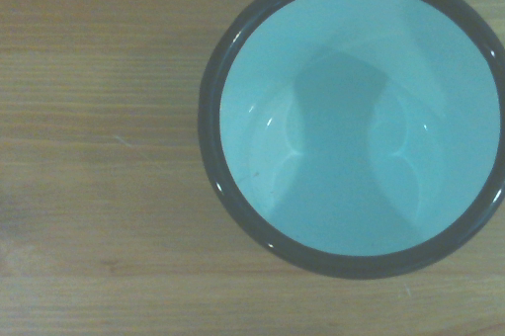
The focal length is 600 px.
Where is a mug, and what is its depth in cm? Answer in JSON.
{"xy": [366, 118], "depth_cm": 24.4}
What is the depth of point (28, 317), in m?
0.233
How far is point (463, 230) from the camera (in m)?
0.159
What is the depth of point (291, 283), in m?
0.235
